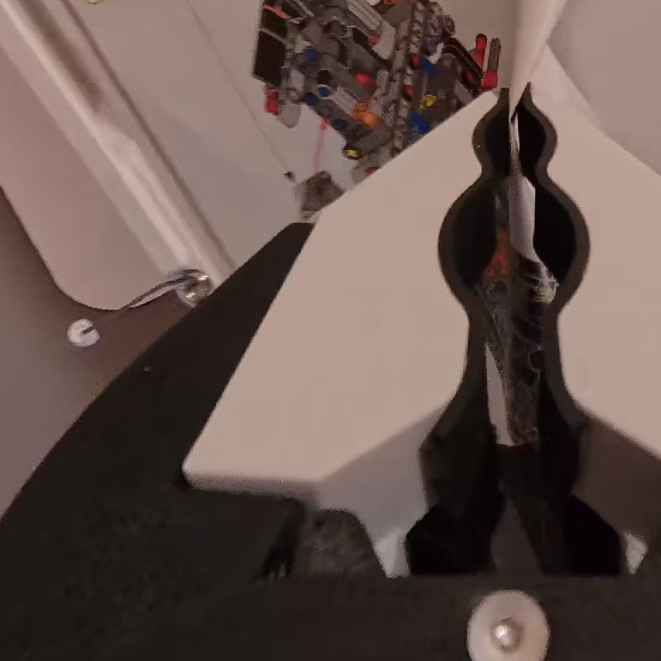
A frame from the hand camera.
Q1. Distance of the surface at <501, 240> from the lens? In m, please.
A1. 0.151 m

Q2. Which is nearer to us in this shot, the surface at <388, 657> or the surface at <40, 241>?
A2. The surface at <388, 657>

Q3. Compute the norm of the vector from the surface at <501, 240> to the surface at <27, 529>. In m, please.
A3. 0.105 m

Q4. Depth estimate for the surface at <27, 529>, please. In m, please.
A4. 0.074 m

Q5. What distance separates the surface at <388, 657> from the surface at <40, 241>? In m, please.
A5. 0.361 m

